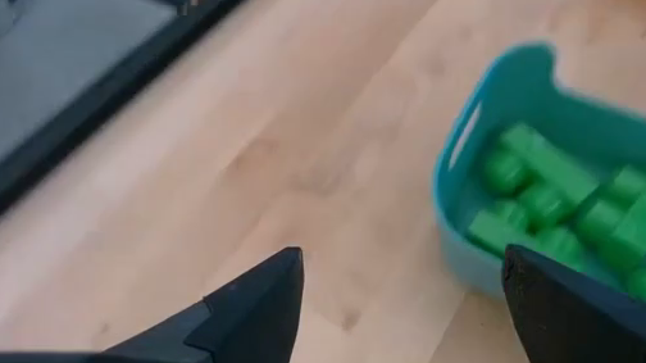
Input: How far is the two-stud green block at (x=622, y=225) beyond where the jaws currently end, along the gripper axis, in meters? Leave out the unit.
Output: 0.116
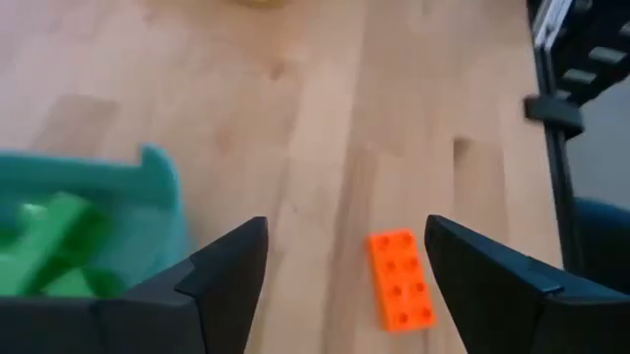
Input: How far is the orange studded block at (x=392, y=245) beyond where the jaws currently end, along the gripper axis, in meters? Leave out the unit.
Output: 0.102
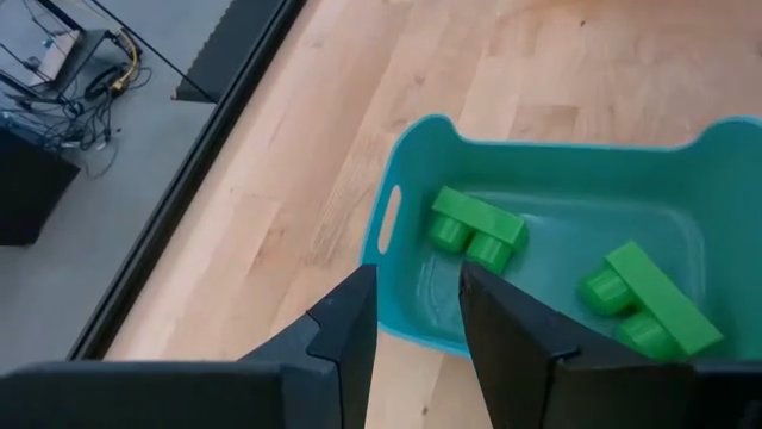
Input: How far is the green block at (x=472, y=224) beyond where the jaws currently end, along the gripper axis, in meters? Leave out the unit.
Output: 0.146
